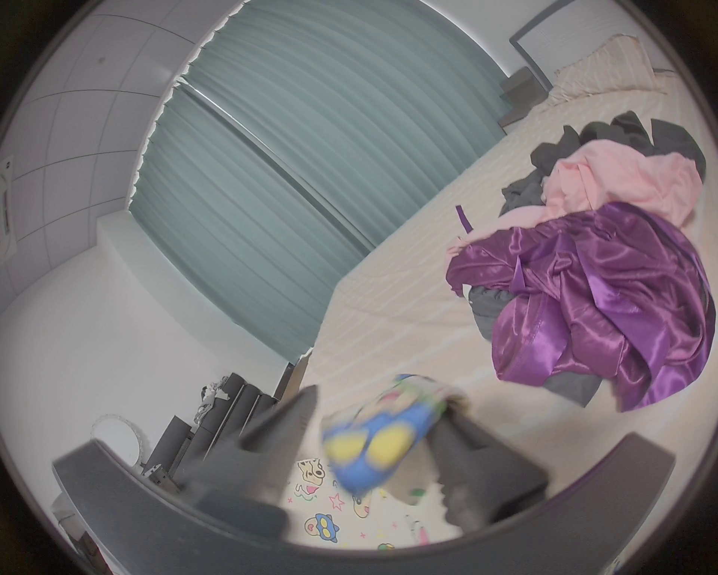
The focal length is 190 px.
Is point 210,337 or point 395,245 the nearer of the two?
point 395,245

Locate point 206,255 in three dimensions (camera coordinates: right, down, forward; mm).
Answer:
(-1437, -305, 1526)

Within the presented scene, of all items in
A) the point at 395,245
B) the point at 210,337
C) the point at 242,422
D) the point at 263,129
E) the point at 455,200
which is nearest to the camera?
the point at 455,200

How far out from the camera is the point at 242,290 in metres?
1.677

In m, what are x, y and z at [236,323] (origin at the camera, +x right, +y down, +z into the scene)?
(-1.302, 0.382, 1.838)

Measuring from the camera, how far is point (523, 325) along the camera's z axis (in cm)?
14.4

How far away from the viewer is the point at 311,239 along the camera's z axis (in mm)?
1423

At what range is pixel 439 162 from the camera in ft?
3.574

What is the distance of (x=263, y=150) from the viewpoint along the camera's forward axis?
1.093m

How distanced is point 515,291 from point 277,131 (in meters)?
1.565

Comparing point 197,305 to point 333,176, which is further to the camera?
point 197,305

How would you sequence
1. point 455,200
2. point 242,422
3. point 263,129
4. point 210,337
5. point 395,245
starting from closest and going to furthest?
point 455,200, point 395,245, point 263,129, point 242,422, point 210,337

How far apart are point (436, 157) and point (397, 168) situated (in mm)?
276

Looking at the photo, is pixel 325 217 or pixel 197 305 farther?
pixel 197 305

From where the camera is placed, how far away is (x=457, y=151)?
1.040m

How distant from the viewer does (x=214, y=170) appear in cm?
117.3

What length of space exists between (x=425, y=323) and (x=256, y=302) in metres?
1.787

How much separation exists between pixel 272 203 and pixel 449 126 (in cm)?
136.0

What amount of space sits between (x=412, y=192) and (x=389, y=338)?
1136mm

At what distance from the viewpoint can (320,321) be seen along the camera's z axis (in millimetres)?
1805

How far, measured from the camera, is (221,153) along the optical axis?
1.112m

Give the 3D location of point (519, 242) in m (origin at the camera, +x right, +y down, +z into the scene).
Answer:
(0.199, -0.056, 0.192)

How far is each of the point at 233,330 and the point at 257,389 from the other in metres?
0.648
